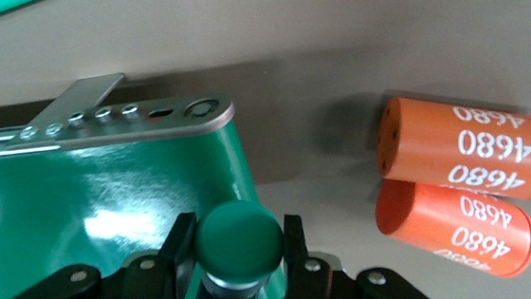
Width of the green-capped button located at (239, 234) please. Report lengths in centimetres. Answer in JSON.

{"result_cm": 3.4}

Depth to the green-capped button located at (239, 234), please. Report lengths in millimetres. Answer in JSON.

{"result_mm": 142}

